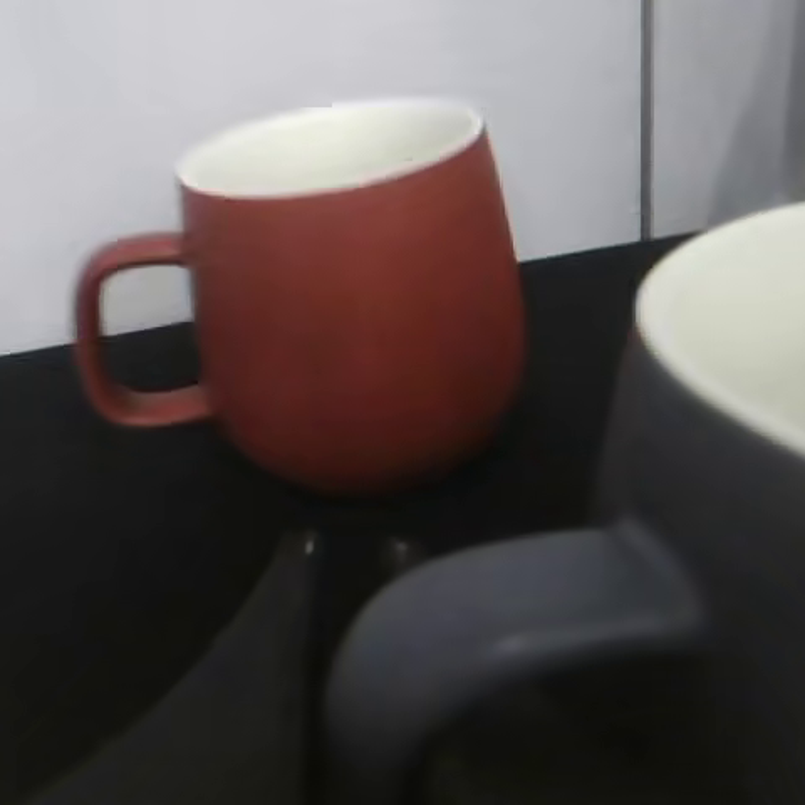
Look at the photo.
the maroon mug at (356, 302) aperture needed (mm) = 116
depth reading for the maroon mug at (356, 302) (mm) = 178
